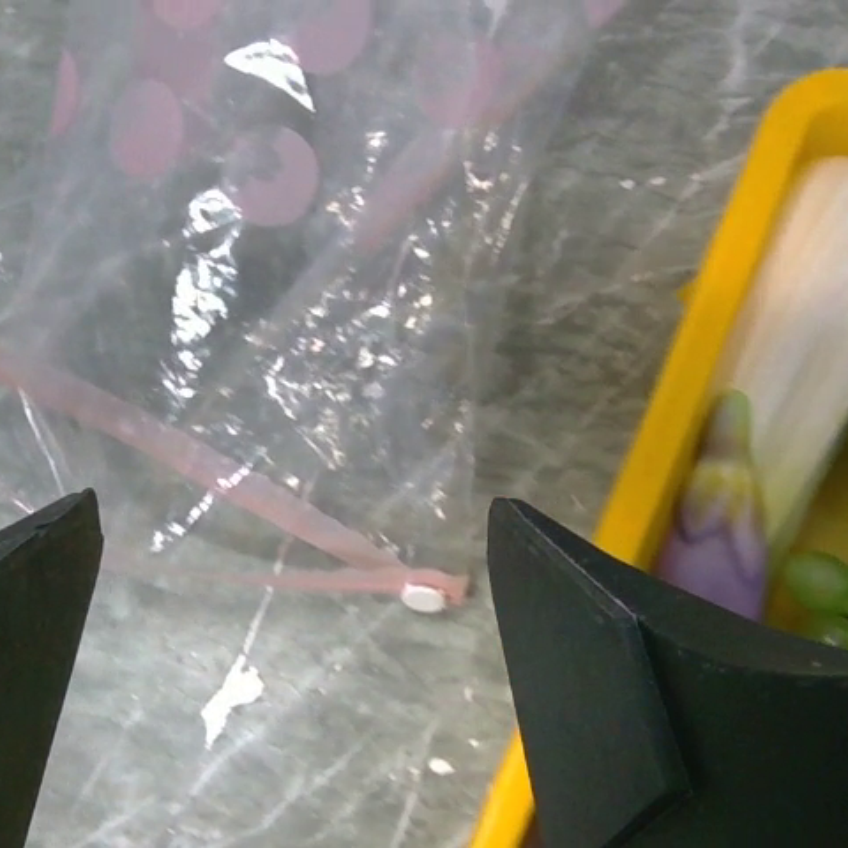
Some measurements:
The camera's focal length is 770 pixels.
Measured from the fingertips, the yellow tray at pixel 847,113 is 7.9 inches away.
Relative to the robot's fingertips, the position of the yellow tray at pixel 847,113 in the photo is higher.
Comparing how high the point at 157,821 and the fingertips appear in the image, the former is lower.
